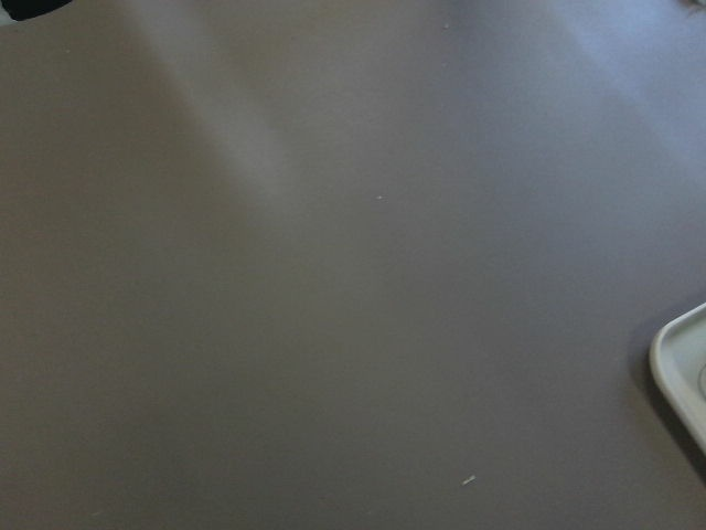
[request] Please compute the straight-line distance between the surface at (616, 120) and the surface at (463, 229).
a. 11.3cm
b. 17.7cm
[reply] b. 17.7cm
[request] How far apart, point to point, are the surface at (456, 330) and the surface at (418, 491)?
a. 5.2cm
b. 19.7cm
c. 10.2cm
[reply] c. 10.2cm
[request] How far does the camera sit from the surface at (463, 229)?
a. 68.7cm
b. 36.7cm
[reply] b. 36.7cm
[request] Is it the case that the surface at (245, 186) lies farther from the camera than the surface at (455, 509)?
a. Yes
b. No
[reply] a. Yes
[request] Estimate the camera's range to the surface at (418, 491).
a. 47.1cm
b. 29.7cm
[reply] b. 29.7cm
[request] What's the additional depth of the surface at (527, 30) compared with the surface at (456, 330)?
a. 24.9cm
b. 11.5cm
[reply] b. 11.5cm
